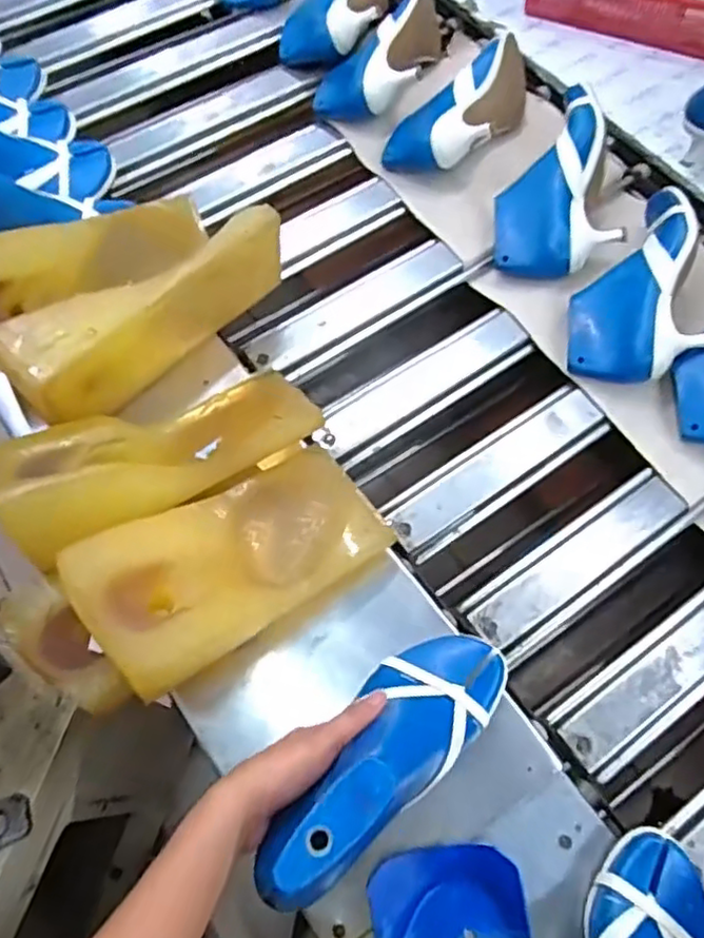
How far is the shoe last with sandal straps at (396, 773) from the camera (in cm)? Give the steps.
Opposite edges: (483, 640), (263, 902)
Real span ≈ 26.7 cm
Apparent span = √((483 − 263)² + (902 − 640)²) = 342 px
Focal length ≈ 680 px
Distance = focal length × real span ÷ apparent span = 680 × 26.7 ÷ 342 = 53.1 cm
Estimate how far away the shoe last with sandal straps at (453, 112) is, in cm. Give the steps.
Opposite edges: (382, 168), (517, 45)
Real span ≈ 24.4 cm
Apparent span = √((517 − 382)² + (168 − 45)²) = 183 px
Distance = focal length × real span ÷ apparent span = 680 × 24.4 ÷ 183 = 90.7 cm
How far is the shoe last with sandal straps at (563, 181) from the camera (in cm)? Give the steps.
Opposite edges: (570, 88), (570, 274)
Real span ≈ 23.1 cm
Apparent span = 274 − 88 = 186 px
Distance = focal length × real span ÷ apparent span = 680 × 23.1 ÷ 186 = 84.5 cm
